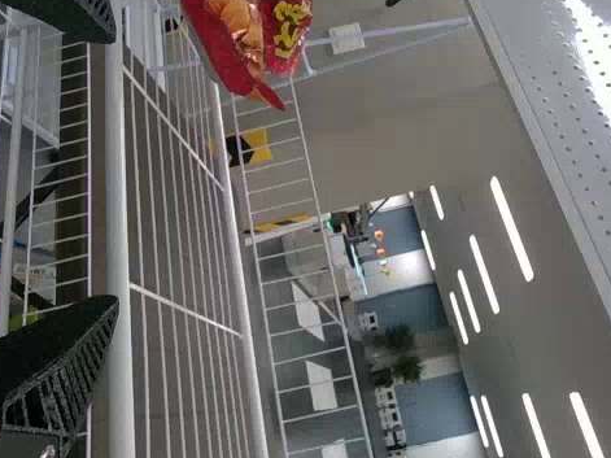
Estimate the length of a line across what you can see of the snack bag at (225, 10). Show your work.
Physical span ≈ 5.8 cm
Edge pixels: (188, 17), (257, 4)
Span in pixels = sqrt((257 - 188)^2 + (17 - 4)^2) = 70 px
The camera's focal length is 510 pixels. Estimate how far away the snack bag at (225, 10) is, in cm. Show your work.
Distance = focal length * physical span / span in pixels = 510 * 5.8 / 70 = 42.3 cm
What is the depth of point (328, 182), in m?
2.160
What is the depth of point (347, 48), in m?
1.919
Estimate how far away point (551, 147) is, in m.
0.550
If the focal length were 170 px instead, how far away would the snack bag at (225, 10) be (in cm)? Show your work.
Distance = focal length * physical span / span in pixels = 170 * 5.8 / 70 = 14.1 cm
